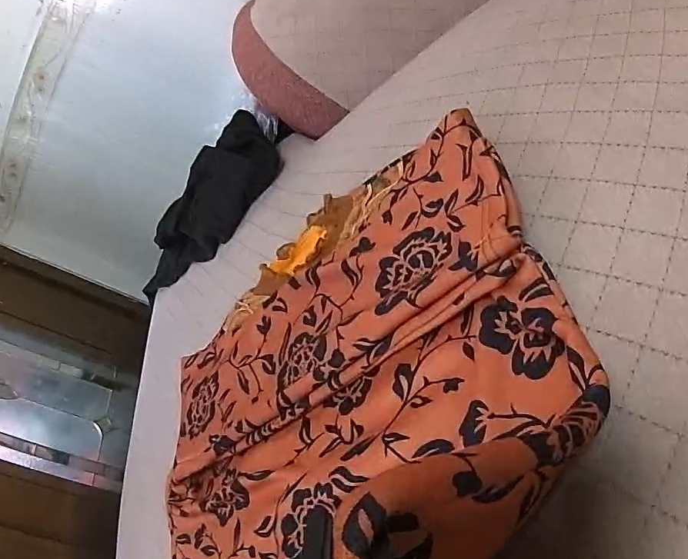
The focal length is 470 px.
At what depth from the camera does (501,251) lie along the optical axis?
25.8cm

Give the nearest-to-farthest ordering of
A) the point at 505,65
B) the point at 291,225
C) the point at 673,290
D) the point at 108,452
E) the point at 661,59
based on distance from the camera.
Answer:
the point at 673,290
the point at 661,59
the point at 505,65
the point at 291,225
the point at 108,452

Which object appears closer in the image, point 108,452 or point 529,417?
point 529,417

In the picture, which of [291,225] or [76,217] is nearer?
[291,225]

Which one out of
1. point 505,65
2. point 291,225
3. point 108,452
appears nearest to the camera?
point 505,65

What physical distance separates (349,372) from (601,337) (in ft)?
0.562

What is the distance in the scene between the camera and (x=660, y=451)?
0.533 feet

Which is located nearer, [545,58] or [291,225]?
[545,58]

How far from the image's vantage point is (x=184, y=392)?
0.518 m

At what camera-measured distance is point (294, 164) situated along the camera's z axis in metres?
0.673

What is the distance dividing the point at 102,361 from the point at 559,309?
1229 millimetres

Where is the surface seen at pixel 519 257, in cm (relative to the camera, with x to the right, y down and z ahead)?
(9.7, -1.6, 25.3)

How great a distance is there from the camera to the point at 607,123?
0.273m

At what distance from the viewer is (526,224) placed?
290mm

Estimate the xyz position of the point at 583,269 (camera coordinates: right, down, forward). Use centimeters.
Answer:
(13.2, -1.1, 24.1)

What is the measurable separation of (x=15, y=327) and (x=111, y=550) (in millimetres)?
629

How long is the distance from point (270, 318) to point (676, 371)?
354mm

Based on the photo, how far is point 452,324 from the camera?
284 millimetres

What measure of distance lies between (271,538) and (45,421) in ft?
3.151

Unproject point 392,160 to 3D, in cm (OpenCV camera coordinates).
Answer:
(4.7, -12.1, 46.4)

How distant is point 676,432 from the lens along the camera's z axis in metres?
0.161

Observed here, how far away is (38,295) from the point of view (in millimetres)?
1119

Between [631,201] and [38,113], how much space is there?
3.797 feet
